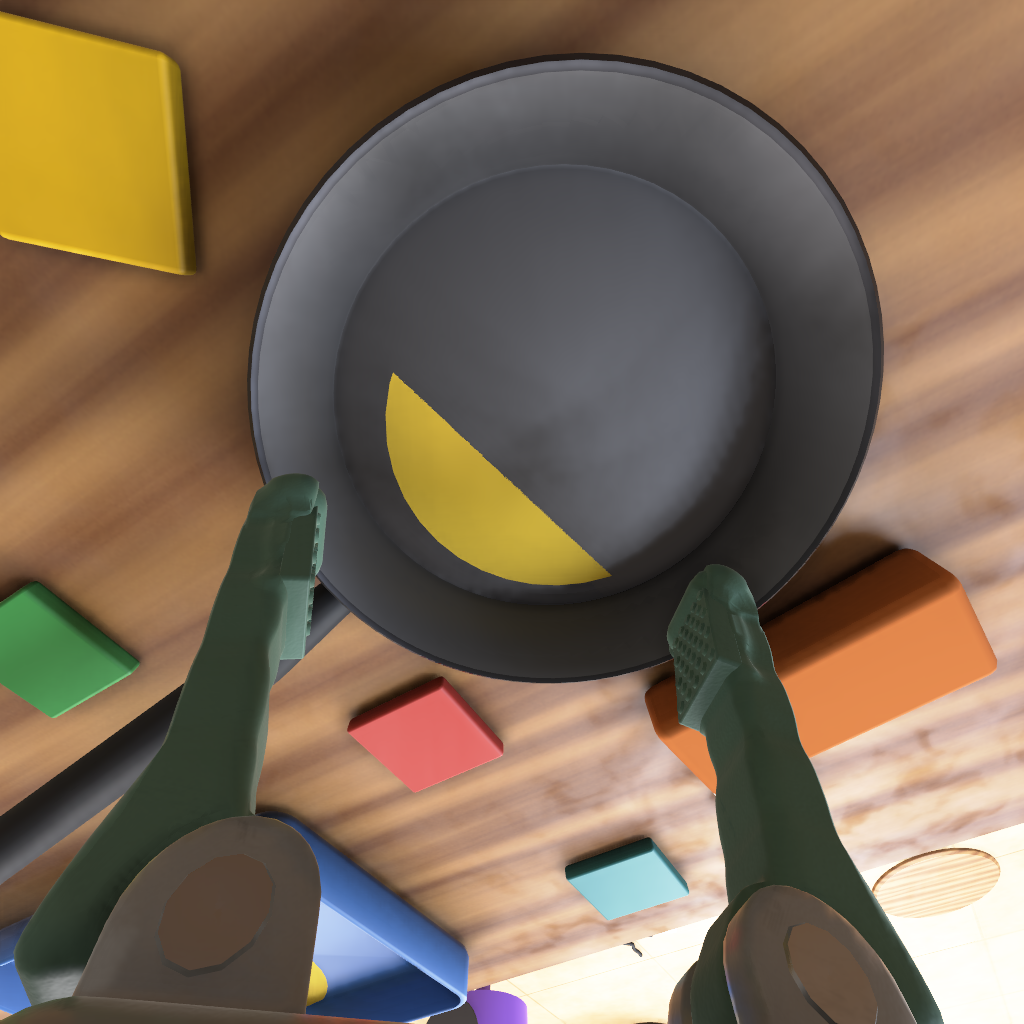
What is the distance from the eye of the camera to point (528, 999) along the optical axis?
6.901 feet

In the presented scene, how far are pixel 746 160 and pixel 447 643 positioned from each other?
0.17 m

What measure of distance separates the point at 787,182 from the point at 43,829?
30.9 cm

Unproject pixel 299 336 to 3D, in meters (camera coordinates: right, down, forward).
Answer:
(-0.061, -0.050, 0.136)

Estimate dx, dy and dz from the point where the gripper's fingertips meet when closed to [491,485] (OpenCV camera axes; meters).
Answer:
(-0.007, -0.025, 0.041)

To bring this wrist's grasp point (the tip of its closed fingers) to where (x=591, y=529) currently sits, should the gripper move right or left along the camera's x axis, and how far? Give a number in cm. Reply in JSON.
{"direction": "right", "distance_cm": 3.2}

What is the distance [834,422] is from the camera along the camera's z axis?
0.476ft

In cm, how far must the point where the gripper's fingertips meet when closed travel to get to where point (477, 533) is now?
5.1

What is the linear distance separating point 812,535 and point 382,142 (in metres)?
0.16

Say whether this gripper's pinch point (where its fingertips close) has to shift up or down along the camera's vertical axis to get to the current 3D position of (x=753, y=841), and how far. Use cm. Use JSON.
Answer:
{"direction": "down", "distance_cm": 3.6}

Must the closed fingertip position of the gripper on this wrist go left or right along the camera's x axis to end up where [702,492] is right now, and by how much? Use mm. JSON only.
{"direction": "right", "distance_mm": 72}

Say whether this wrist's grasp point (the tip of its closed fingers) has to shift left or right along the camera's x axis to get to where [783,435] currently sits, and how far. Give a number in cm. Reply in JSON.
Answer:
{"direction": "right", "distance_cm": 9.4}

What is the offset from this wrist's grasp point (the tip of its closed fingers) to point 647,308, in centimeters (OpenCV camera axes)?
(4.3, -7.9, 1.5)

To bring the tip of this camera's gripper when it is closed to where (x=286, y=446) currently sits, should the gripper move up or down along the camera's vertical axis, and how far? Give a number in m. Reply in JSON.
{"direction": "up", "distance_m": 0.035}

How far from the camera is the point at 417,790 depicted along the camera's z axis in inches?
9.71

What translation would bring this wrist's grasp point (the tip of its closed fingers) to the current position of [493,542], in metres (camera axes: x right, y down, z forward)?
(-0.007, -0.003, 0.051)

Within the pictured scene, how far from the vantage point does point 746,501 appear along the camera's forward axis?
17.6 cm

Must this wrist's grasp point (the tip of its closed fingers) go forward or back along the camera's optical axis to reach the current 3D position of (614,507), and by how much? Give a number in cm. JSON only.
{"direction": "forward", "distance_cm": 4.5}

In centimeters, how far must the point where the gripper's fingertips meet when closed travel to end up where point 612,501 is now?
6.2

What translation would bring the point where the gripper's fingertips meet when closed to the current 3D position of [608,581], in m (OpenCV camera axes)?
(0.040, 0.014, 0.060)
